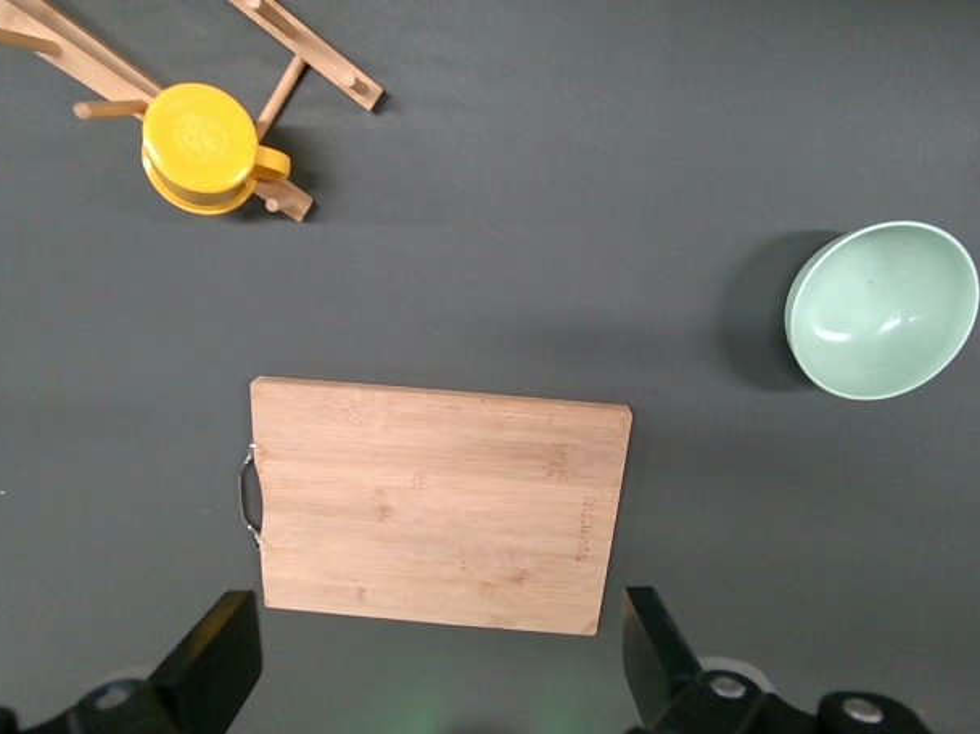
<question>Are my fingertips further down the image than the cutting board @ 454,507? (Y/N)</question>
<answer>Y</answer>
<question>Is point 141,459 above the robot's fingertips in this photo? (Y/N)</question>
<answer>Y</answer>
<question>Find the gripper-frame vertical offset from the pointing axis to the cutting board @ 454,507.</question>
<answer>down 78 millimetres</answer>
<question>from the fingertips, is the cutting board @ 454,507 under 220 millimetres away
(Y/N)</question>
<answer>N</answer>
